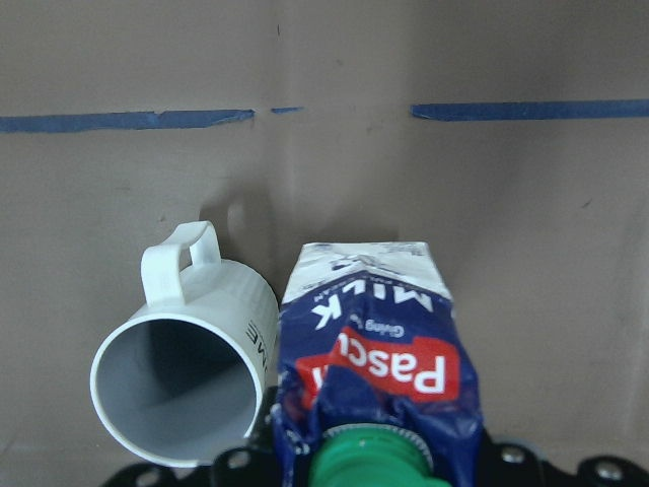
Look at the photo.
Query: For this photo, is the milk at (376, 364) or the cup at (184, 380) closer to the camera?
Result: the milk
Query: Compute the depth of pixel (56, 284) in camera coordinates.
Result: 0.308 metres
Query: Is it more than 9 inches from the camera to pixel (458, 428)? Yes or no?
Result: no
